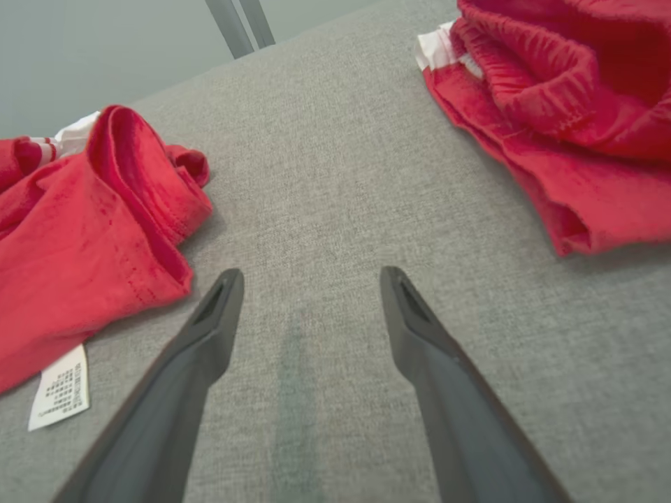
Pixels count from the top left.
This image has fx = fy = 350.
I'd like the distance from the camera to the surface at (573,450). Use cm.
10 cm from the camera.
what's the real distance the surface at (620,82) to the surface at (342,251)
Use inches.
It comes to 4 in.
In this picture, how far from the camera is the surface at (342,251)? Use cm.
The depth is 14 cm.
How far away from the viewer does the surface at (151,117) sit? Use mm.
Somewhere near 267 mm.
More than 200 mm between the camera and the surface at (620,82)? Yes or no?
no
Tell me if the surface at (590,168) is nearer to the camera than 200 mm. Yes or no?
yes
